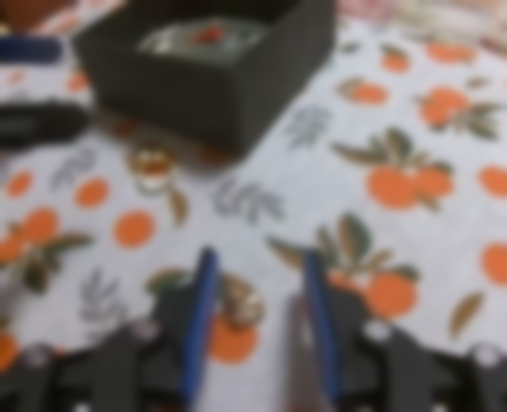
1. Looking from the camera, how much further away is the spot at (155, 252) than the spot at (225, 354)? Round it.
About 3 centimeters.
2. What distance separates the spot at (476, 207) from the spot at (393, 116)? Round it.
About 7 centimeters.
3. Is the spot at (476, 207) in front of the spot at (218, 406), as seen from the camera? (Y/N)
N.
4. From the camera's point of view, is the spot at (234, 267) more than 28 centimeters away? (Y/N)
N.
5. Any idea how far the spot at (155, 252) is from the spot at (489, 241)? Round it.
About 15 centimeters.
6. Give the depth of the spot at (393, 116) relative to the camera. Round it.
About 19 centimeters.
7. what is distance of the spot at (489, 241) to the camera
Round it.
About 14 centimeters.
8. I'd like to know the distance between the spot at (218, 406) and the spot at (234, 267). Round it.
About 6 centimeters.
